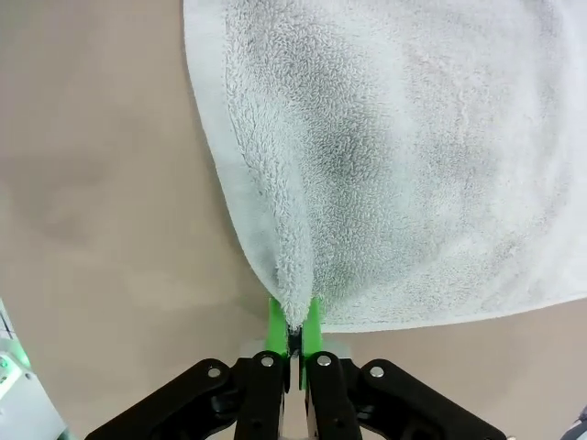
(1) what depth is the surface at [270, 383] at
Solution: 9.3cm from the camera.
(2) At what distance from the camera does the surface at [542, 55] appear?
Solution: About 12.1cm.
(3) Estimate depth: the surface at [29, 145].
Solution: Around 12.0cm.
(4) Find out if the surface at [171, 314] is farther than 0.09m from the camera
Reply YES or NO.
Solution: YES.
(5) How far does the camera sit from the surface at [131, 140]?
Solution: About 12.6cm from the camera.
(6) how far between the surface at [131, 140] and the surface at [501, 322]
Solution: 22.9cm
